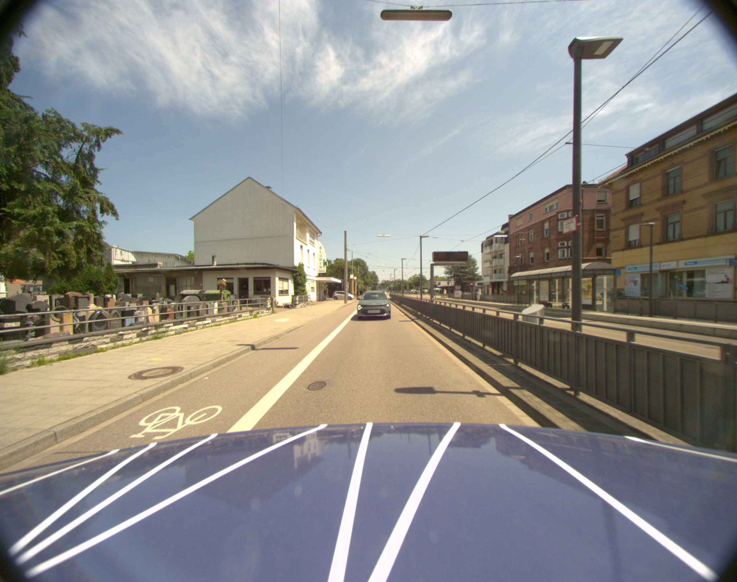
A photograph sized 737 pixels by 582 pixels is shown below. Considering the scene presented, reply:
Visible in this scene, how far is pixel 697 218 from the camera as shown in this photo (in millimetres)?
18938

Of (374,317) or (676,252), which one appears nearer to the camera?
(374,317)

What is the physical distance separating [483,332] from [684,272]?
84.6ft

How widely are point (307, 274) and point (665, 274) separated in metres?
32.9

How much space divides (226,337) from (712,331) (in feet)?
54.7

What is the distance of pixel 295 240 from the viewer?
26.9 meters

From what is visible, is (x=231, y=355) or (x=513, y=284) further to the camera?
(x=513, y=284)

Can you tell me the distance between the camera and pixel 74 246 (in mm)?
7557

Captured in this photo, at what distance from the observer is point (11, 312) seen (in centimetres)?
899

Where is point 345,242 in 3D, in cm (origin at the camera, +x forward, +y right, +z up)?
(3268, -311, 652)

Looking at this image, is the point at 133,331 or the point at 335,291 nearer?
the point at 133,331

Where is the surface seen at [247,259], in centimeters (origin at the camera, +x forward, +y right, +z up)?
(2821, -1336, 378)

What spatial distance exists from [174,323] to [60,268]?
3.34 meters

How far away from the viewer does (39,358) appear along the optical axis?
505cm

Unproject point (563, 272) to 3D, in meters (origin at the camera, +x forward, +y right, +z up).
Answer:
(16.51, 12.34, 1.37)

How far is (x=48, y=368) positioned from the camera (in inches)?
203

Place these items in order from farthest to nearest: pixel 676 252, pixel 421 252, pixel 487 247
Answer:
1. pixel 487 247
2. pixel 676 252
3. pixel 421 252

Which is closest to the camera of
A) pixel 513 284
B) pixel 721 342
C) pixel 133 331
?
pixel 133 331

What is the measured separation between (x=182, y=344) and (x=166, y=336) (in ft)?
2.70

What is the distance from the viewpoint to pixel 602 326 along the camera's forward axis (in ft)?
40.7

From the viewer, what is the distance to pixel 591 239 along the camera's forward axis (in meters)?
31.4

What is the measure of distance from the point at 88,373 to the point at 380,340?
22.4 feet

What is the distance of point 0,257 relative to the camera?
626 cm
